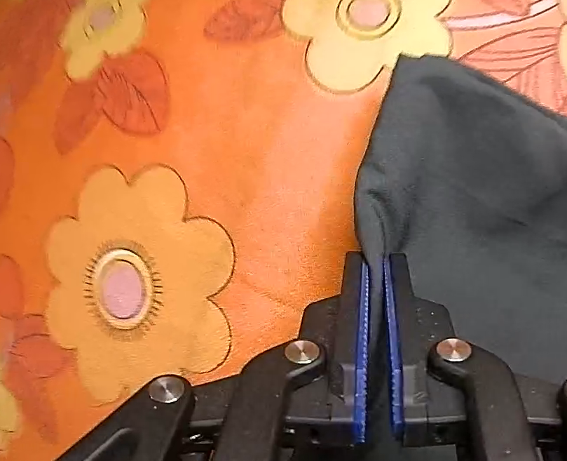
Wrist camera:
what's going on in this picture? a black gripper with blue-edged fingers is pinching the edge of a dark grey cloth over an orange surface printed with yellow flowers.
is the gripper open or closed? it's closed, with a fold of dark grey fabric pinched between its fingers.
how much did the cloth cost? can't tell from the photo
Which has the larger depth value, pixel (495, 156) or the orange flowered table at (226, 149)? The orange flowered table at (226, 149)
